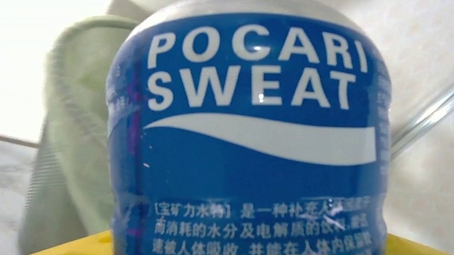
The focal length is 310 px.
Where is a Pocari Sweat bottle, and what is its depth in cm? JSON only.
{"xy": [249, 94], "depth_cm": 6.0}
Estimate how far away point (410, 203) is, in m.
0.713
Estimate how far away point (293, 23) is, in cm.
6.4
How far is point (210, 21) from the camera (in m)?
0.064
